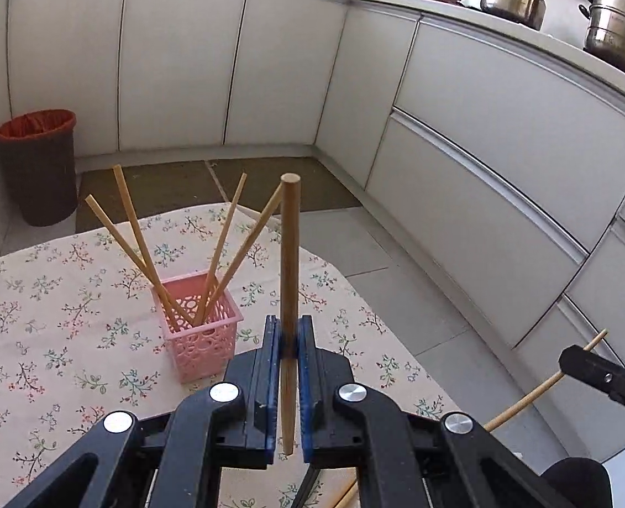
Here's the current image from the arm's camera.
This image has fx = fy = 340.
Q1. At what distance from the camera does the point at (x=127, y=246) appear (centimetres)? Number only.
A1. 29.6

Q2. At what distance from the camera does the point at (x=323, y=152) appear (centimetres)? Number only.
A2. 139.9

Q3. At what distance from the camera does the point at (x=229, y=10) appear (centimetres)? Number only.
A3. 88.7

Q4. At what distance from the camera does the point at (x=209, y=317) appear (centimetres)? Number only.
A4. 37.2

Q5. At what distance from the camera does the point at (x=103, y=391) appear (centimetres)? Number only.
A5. 31.0

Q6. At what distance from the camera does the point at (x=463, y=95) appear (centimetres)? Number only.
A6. 76.7

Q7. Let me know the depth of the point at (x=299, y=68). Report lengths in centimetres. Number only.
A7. 115.7

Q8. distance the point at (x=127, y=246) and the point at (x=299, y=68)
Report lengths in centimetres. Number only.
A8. 111.5

